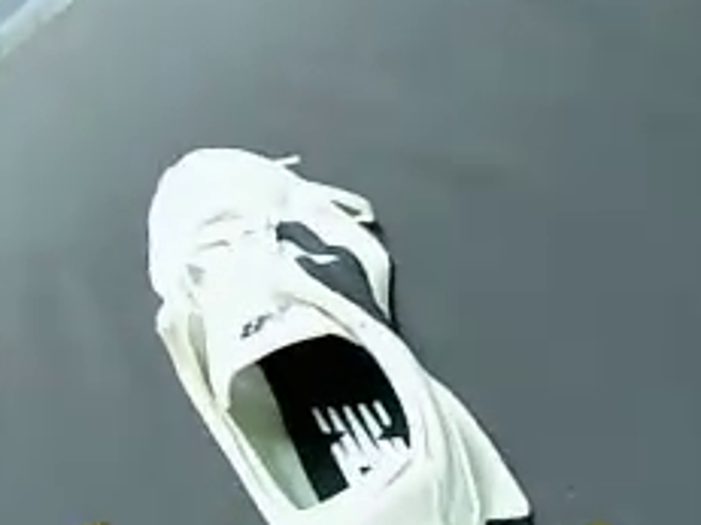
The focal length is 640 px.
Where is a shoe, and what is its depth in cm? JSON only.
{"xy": [362, 511], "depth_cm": 19.1}
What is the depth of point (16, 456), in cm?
39.4
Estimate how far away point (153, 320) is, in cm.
39.5
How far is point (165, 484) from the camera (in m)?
0.338
